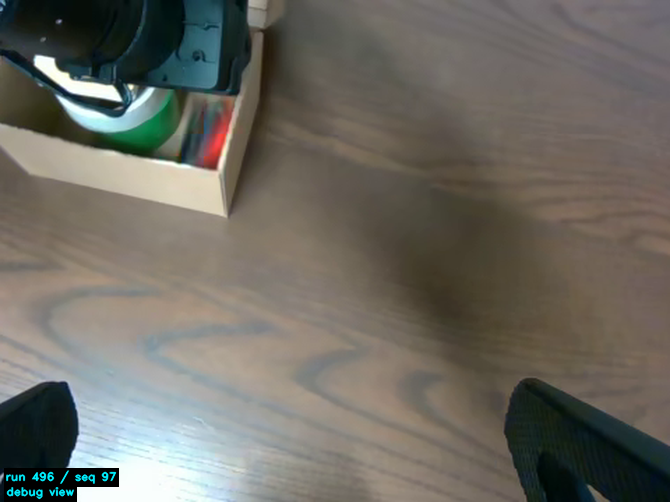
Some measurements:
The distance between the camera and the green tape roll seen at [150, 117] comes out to 14.5 inches.
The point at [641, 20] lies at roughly 22.9 inches from the camera.
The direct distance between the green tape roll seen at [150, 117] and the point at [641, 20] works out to 23.2 inches.
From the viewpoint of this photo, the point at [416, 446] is 15.6 inches away.
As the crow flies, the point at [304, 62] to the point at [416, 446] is 15.4 inches.
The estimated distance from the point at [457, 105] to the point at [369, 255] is 7.9 inches.
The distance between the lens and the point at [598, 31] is 22.2 inches.
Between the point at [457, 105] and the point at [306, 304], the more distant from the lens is the point at [457, 105].
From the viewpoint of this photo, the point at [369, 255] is 17.1 inches away.
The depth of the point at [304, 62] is 18.9 inches.
